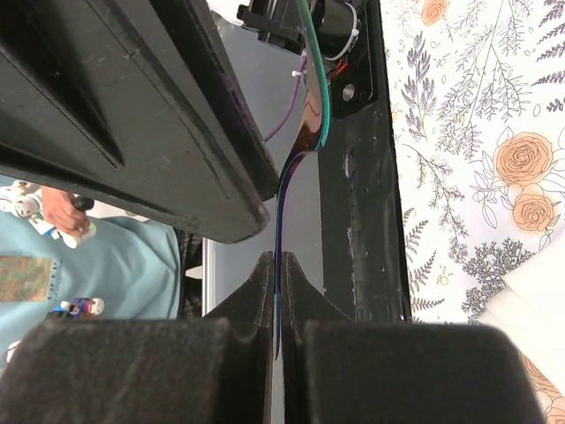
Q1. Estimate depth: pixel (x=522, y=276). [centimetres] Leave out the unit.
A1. 22.1

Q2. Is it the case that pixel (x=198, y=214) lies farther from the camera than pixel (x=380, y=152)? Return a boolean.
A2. False

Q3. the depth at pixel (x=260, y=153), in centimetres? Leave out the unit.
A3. 9.9

